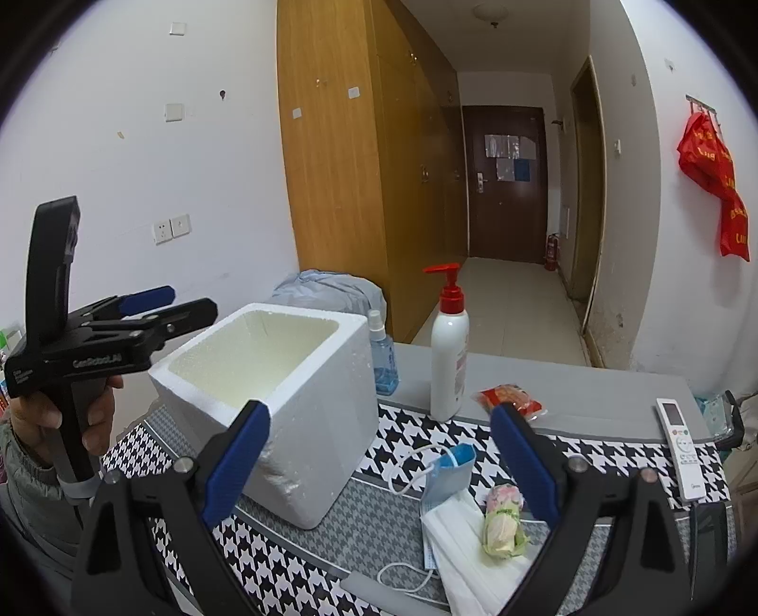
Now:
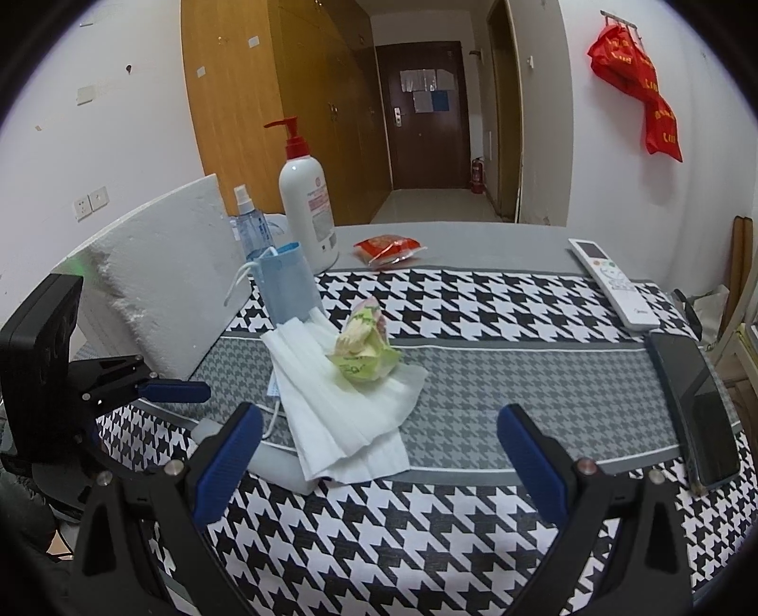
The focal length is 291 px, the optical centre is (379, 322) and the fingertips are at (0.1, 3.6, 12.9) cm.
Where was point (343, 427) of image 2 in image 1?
[488, 596]
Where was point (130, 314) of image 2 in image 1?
[287, 487]
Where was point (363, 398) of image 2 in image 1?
[497, 569]
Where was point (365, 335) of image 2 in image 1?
[513, 532]
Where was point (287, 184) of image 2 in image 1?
[443, 342]
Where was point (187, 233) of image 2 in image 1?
[340, 393]
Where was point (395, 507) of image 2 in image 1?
out of view
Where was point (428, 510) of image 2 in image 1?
out of view
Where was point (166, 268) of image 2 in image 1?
[320, 435]
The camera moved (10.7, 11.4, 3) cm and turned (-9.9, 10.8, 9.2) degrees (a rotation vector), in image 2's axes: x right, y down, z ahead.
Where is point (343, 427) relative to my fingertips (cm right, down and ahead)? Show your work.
In image 1: (488, 596)
Lens distortion: too large to triangulate
Estimated depth ~ 15.8 cm
Right of the camera ~ -2.0 cm
Down from the camera ~ 6.0 cm
From the fingertips = (right, down, depth) - fingertips = (-2.0, 6.0, 15.8) - (0.1, 3.6, 12.9) = (-2.1, 2.4, 2.9) cm
Between the fingers? no
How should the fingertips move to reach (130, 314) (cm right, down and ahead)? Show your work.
In image 1: (287, 487)
Lens distortion: too large to triangulate
Estimated depth ~ 16.7 cm
Right of the camera ~ -19.7 cm
Down from the camera ~ -0.6 cm
From the fingertips = (right, down, depth) - fingertips = (-19.7, -0.6, 16.7) - (0.1, 3.6, 12.9) = (-19.8, -4.2, 3.8) cm
Between the fingers? no
